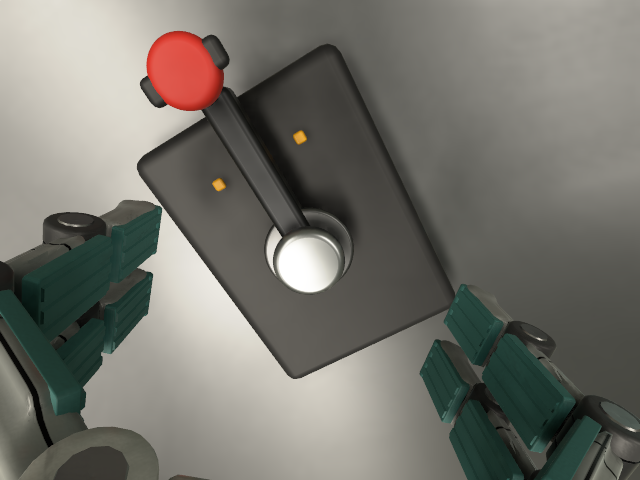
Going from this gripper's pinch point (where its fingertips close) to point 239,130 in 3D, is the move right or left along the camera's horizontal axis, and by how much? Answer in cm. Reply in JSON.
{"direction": "left", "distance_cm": 3.0}

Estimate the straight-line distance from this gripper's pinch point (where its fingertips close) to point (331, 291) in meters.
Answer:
0.069

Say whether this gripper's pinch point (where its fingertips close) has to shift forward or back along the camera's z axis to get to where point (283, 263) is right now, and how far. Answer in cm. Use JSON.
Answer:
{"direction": "forward", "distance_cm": 2.6}

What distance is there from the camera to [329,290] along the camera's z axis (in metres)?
0.214

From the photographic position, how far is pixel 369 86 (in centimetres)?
19.6

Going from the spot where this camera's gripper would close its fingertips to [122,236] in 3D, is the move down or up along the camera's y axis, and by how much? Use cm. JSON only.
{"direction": "up", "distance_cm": 2.5}

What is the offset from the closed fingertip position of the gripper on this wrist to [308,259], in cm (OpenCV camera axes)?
(0.1, -1.4, 2.5)

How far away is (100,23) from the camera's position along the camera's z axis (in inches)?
7.18

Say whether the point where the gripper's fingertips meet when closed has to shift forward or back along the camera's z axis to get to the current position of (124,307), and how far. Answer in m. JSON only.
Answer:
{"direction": "back", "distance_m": 0.027}

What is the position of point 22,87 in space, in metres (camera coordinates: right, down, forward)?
(-0.161, -0.082, 0.192)

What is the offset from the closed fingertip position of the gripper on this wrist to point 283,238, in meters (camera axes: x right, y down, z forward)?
(-0.011, -0.024, 0.024)

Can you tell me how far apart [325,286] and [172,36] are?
0.402 ft

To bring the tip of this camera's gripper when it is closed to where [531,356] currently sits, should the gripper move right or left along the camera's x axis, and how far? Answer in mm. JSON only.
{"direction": "right", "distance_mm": 69}

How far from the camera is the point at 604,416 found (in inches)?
3.32

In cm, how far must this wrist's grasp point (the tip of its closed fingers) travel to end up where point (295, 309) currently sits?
7.4

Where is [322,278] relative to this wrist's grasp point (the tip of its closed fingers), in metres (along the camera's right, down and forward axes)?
(0.008, -0.005, 0.029)

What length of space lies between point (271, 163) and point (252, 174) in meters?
0.010

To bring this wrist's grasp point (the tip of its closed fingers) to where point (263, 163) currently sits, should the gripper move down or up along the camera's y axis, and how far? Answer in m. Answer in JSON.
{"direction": "up", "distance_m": 0.060}

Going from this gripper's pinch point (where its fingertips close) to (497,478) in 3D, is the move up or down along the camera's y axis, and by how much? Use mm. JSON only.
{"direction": "down", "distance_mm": 45}

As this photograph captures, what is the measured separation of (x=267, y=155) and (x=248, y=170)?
12 millimetres
